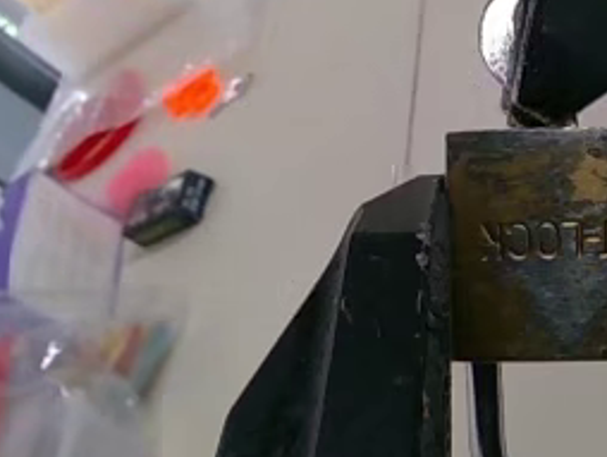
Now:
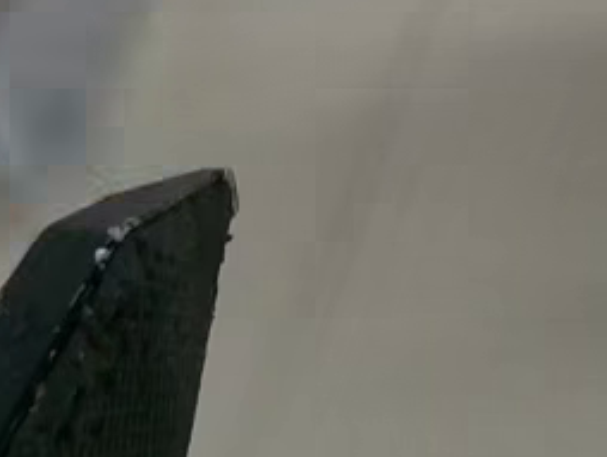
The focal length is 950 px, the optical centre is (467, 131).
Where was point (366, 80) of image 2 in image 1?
out of view
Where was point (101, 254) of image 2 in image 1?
on the gripper
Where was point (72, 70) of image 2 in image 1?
out of view
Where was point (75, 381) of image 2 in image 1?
on the gripper
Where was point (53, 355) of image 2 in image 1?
on the gripper
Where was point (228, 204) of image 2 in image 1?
on the gripper
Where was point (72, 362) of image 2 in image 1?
on the gripper
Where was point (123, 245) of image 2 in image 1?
on the gripper
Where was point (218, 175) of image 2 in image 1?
on the gripper
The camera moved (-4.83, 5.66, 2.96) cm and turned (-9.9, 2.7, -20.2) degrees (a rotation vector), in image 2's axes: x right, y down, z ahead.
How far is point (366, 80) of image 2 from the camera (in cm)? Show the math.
In image 1: out of view, so can't triangulate
Estimated depth ≈ 27.6 cm
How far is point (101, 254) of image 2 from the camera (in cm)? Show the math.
In image 1: it moves with the camera, so can't triangulate
Estimated depth ≈ 7.0 cm
